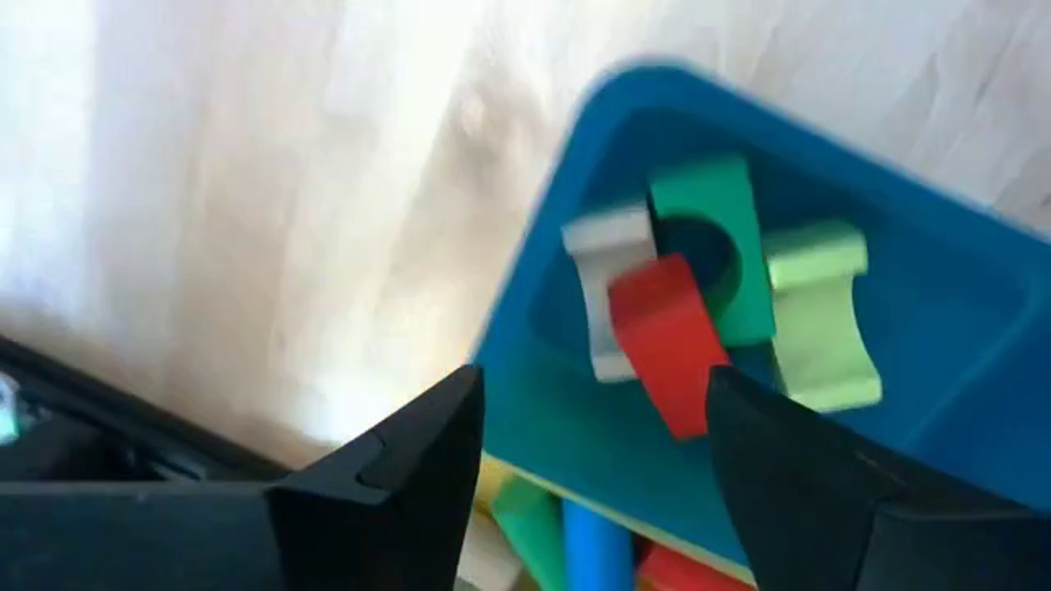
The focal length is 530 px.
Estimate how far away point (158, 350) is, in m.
0.27
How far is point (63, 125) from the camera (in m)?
0.23
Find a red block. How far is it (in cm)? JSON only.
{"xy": [659, 312], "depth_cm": 17.0}
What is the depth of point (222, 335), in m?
0.26
